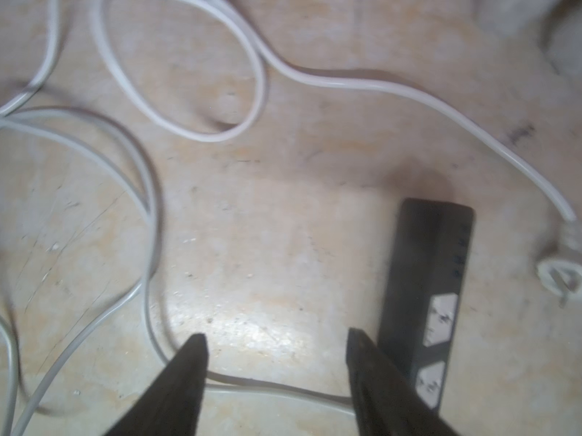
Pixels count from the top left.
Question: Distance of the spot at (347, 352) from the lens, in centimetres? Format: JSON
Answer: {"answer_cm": 10}

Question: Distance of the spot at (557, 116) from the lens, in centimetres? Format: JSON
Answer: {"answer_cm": 21}

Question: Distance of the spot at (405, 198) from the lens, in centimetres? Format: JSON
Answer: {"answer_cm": 22}

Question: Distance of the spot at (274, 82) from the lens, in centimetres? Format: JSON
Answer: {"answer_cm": 22}

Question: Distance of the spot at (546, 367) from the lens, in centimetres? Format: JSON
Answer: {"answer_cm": 22}

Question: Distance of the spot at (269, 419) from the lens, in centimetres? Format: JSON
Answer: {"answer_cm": 24}

